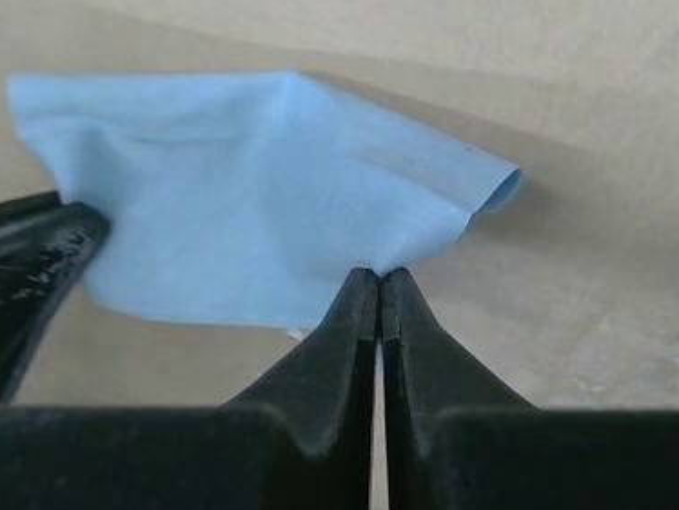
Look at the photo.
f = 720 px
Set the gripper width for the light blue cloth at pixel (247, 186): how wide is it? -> 6.5 centimetres
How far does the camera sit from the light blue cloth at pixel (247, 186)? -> 18.1 centimetres
